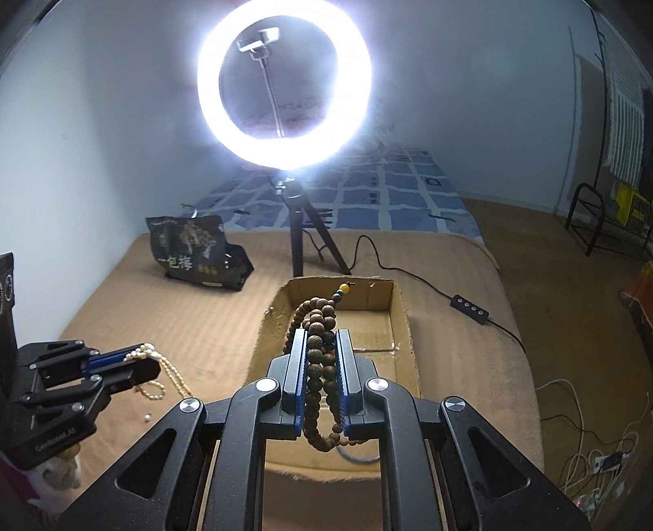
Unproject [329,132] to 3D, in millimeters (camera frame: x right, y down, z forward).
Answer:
(10, -167, 269)

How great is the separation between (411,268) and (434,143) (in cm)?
125.6

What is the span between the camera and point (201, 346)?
356 millimetres

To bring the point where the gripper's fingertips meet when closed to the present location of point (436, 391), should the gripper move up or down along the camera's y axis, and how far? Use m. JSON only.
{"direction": "down", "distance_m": 0.114}

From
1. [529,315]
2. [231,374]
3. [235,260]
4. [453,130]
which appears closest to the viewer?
[231,374]

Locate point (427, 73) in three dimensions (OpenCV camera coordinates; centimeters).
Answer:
(61.1, -113.6, 101.0)

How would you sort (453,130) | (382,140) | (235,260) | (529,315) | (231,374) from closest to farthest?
1. (231,374)
2. (235,260)
3. (529,315)
4. (382,140)
5. (453,130)

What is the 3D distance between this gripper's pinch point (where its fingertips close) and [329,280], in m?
0.235

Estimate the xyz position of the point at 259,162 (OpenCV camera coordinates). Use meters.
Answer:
(-0.089, -0.159, 0.335)

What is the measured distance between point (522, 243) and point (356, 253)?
1.133 m

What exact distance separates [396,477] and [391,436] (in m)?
0.015

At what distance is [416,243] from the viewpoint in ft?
1.698

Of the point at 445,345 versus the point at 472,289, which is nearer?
the point at 445,345

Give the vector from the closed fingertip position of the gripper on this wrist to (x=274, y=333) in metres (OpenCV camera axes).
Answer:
(-0.063, 0.047, 0.197)

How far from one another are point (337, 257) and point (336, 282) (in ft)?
0.306

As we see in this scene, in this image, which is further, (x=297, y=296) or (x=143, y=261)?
(x=143, y=261)

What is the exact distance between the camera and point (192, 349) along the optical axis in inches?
13.83

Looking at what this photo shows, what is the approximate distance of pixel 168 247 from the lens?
1.498 ft

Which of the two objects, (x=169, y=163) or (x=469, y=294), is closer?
(x=469, y=294)

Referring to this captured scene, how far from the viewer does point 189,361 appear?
1.095ft

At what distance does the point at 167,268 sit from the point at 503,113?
182.4 cm

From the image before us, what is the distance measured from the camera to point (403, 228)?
584mm

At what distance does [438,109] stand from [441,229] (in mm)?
1098

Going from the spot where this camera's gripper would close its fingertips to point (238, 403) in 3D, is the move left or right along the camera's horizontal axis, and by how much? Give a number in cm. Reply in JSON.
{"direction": "left", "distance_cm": 2.7}

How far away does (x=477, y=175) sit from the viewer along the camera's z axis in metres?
1.329

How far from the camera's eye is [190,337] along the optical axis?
0.372m

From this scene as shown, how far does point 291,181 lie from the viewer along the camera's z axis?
350 millimetres
